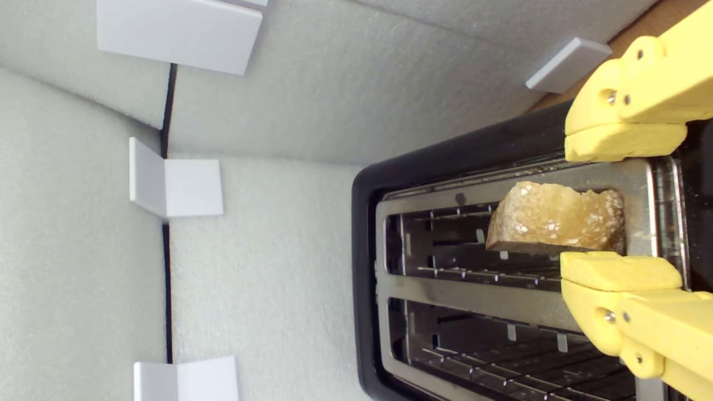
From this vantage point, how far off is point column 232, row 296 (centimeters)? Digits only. 41.6
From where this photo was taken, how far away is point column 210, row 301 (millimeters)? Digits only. 405
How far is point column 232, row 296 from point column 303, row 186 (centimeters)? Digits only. 14.9
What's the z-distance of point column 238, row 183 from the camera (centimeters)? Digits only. 45.9
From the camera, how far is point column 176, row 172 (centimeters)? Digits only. 43.1
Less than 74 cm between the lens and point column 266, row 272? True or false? True.
